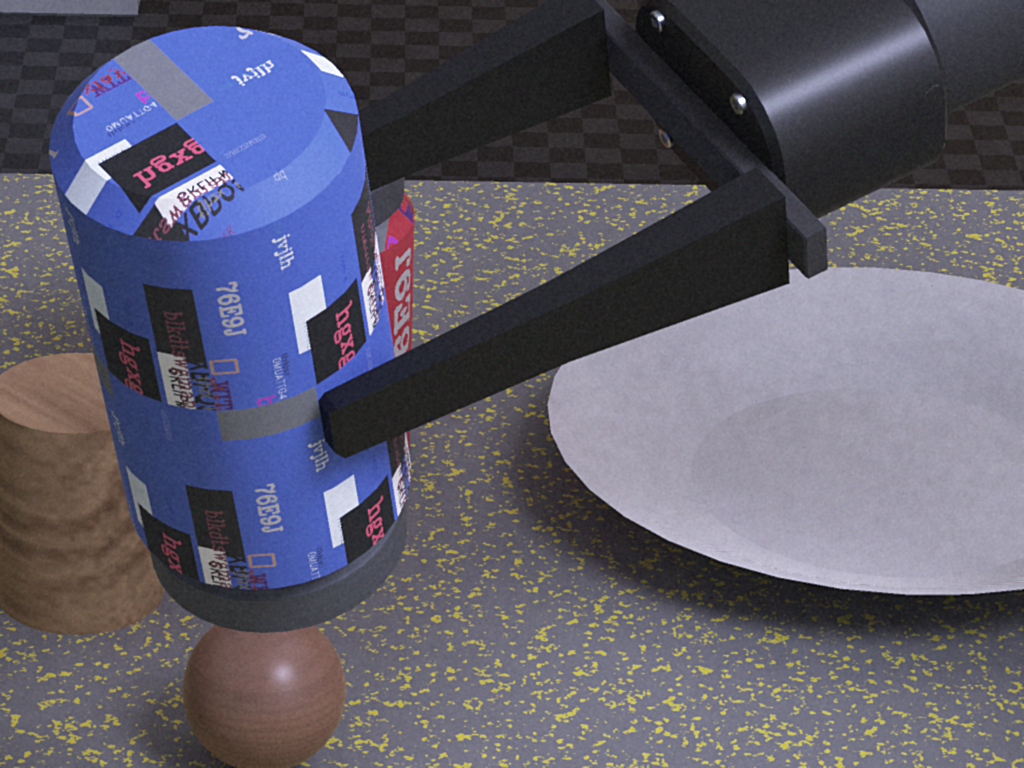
Estimate the extra distance from the camera to the ball at (263, 695) compared with the jar at (234, 319).
Options: 446 mm | 204 mm
-> 204 mm
Estimate the extra distance from the camera to the surface at (806, 353) compared with the surface at (554, 727).
Options: 51 mm | 95 mm | 176 mm
-> 176 mm
Estimate the extra distance from the camera to the surface at (814, 372) compared with the surface at (298, 633).
Options: 210 mm | 146 mm
-> 210 mm
please estimate depth for the cylinder at (66, 505)
Options: 689 mm | 425 mm | 262 mm | 1116 mm
-> 1116 mm
i need the depth for the surface at (806, 492)
Options: 1720 mm | 1210 mm
-> 1210 mm
